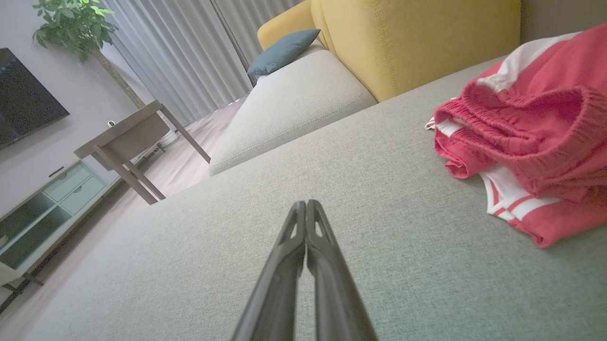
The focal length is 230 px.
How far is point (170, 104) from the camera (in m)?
3.770
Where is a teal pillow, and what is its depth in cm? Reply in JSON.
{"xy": [282, 52], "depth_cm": 156.2}
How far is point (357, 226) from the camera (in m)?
0.231
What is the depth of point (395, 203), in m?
0.230
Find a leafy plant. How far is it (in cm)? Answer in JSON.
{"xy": [76, 23], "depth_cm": 241.4}
